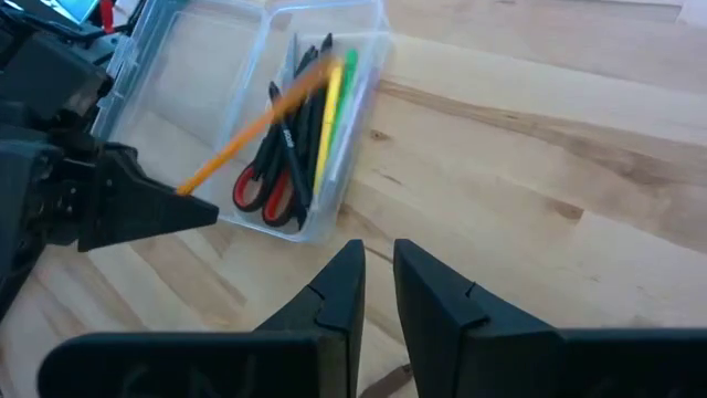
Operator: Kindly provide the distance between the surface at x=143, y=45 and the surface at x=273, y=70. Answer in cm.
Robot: 23.5
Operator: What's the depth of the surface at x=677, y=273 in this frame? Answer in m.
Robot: 0.191
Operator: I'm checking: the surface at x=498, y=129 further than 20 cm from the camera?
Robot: Yes
